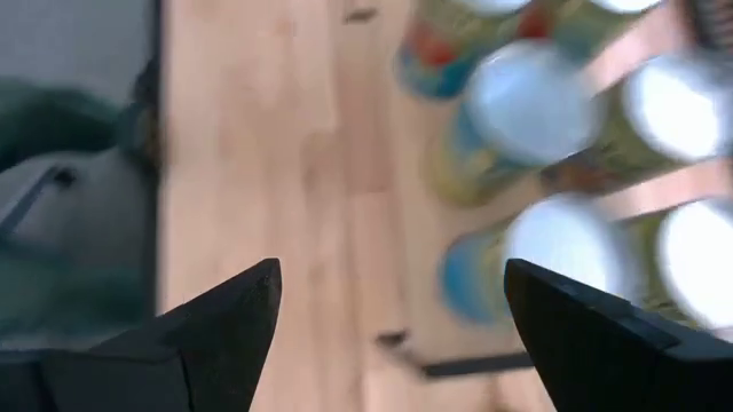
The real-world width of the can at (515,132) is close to 5.7 cm.
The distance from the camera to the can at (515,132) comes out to 18.3 cm.
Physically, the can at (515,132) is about 10.8 cm in length.
